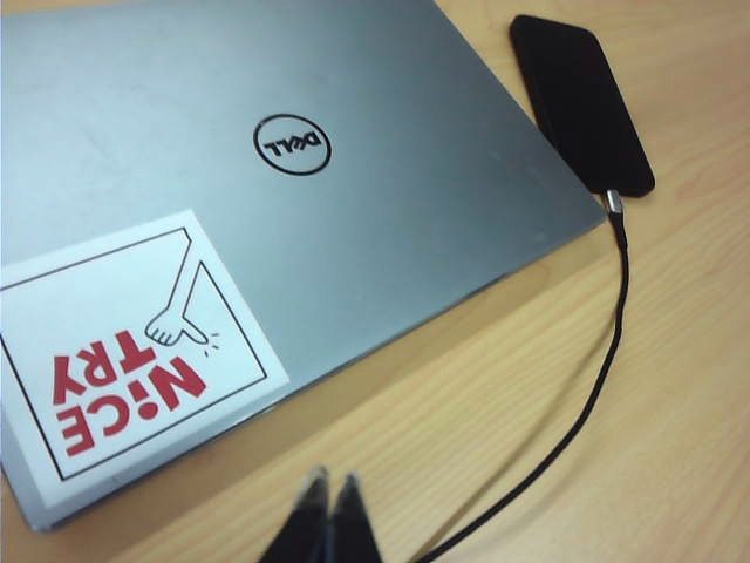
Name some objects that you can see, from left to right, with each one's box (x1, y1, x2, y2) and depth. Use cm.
1. silver laptop: [1, 0, 604, 529], 24.3 cm
2. black smartphone: [510, 15, 655, 197], 39.1 cm

